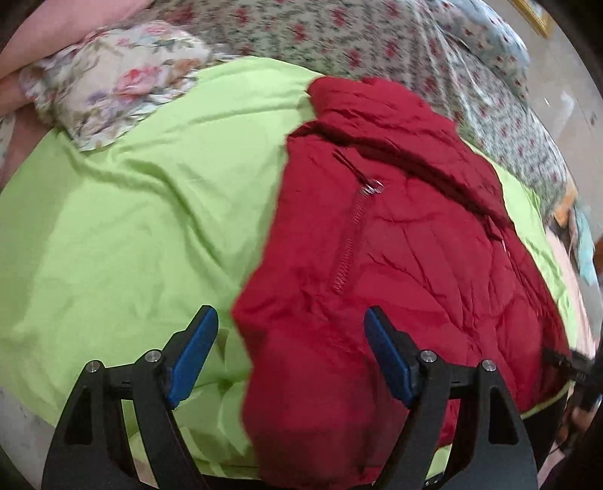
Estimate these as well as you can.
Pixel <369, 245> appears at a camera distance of 18.9 cm.
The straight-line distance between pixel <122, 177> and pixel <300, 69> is 45.0 cm.
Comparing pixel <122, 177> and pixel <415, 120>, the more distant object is pixel <415, 120>.
